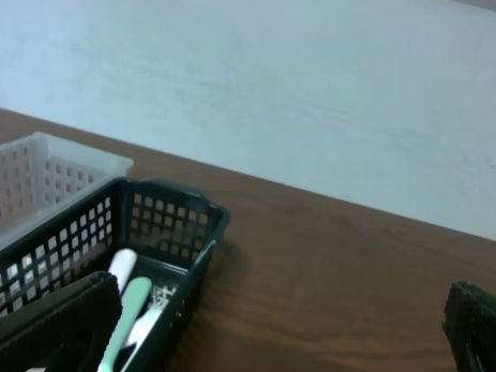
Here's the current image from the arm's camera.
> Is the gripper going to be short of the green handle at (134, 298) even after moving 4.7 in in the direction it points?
yes
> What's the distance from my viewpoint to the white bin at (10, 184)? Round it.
15 in
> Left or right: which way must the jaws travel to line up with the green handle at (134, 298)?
left
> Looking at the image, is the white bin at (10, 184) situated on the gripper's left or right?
left
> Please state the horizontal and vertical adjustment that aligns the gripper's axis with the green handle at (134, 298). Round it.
left by 6 in, then down by 7 in
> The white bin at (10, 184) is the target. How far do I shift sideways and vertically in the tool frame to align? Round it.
left by 12 in, then down by 4 in
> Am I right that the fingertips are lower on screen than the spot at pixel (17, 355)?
no
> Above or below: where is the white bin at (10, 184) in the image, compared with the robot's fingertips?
above
